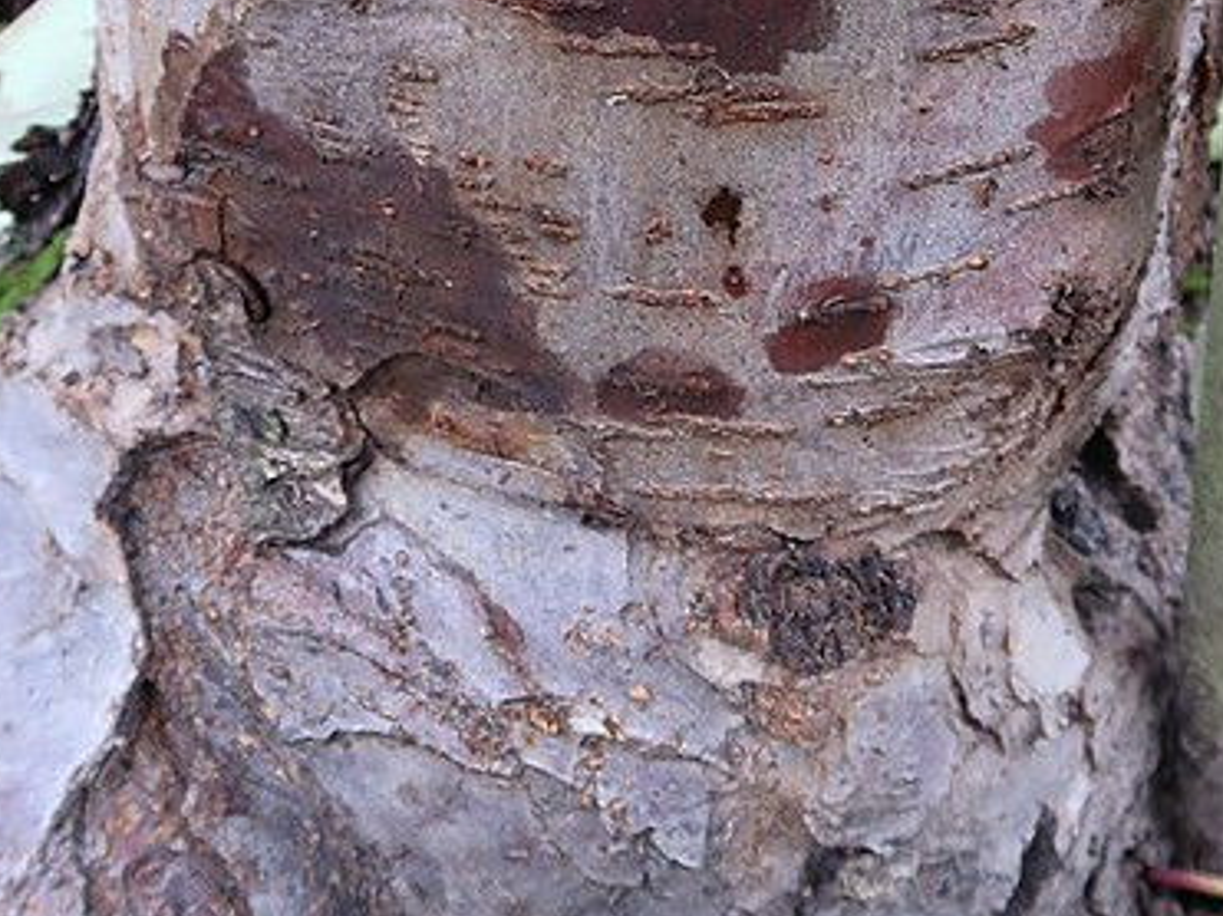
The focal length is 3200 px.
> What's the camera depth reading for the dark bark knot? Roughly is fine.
Approx. 0.30 meters.
